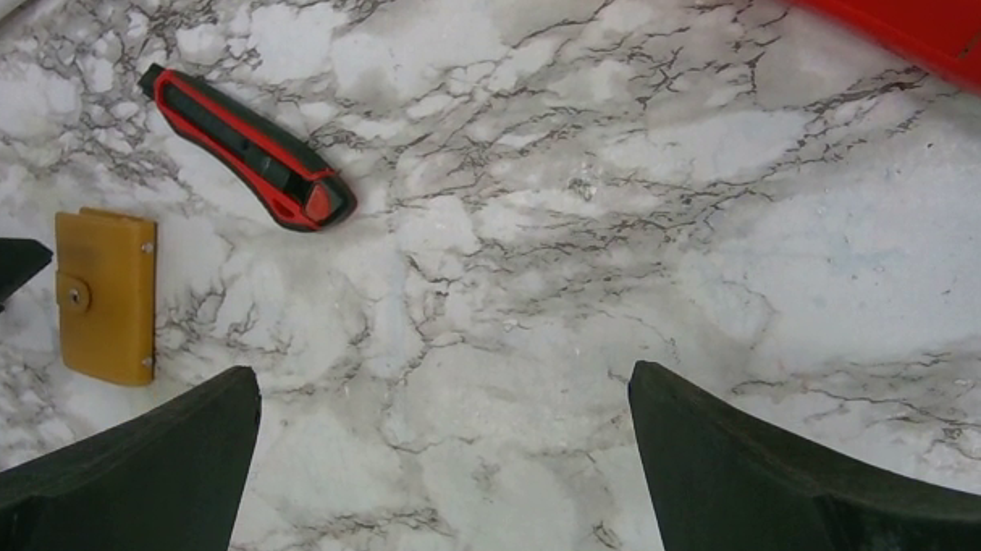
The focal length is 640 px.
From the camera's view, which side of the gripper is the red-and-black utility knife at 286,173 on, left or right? left
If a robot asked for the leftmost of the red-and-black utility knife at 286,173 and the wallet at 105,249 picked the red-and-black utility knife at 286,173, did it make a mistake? yes
